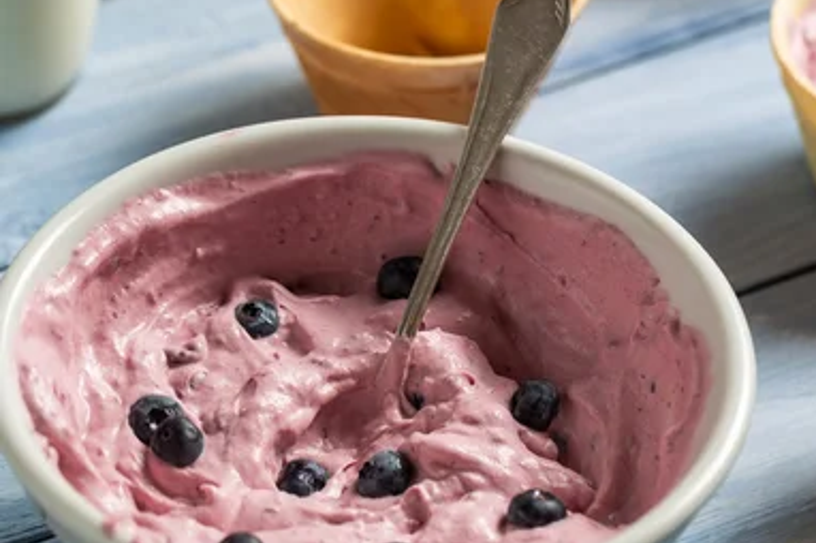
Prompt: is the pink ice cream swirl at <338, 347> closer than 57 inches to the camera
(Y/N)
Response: Y

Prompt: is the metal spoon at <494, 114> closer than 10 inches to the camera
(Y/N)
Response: N

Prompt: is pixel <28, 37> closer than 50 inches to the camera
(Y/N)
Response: Y

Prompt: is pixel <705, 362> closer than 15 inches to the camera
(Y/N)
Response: N

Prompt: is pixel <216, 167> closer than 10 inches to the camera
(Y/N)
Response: N

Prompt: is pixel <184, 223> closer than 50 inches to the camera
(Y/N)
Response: Y

